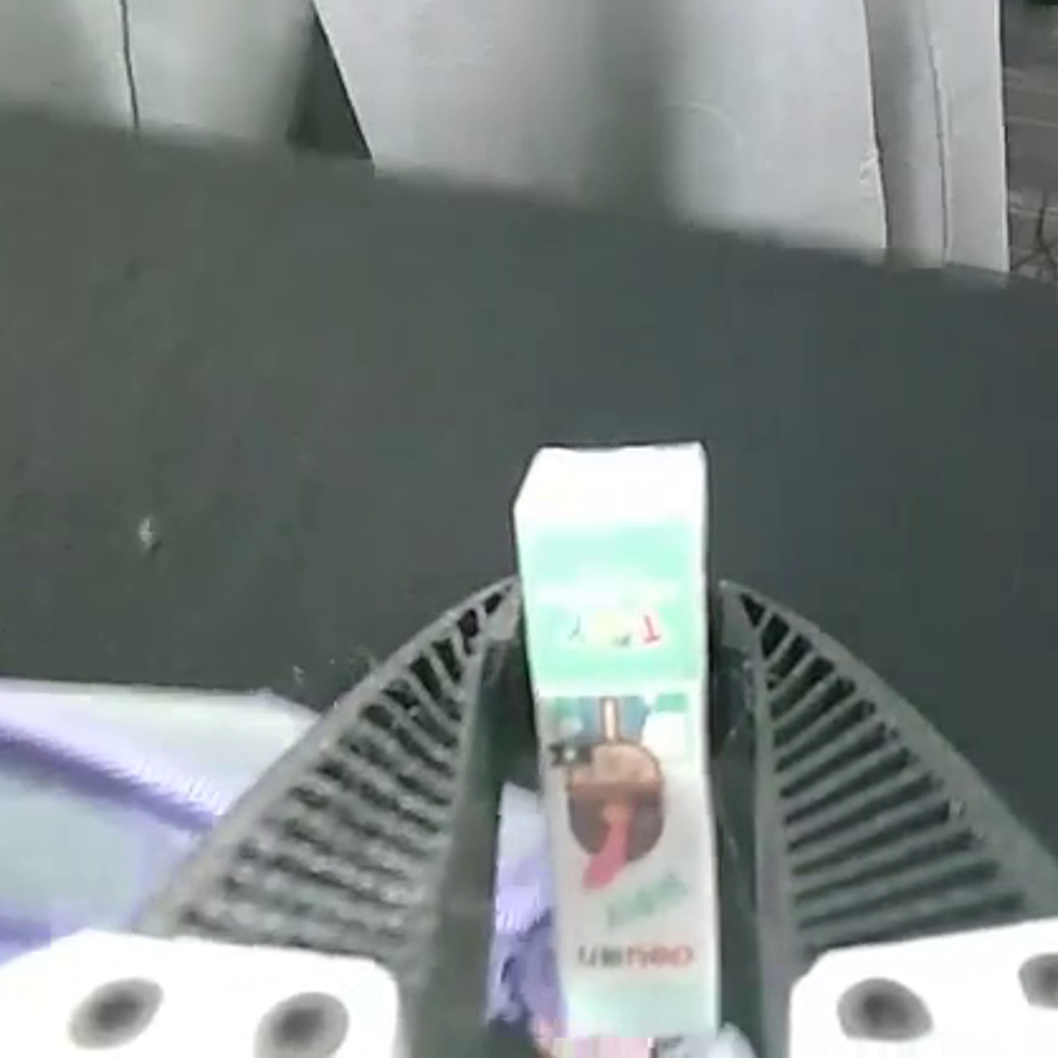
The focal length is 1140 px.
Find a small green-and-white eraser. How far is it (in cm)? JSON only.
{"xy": [613, 515], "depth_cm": 11.7}
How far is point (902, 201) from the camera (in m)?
0.69
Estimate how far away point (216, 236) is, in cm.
48.5
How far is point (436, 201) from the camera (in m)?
0.48
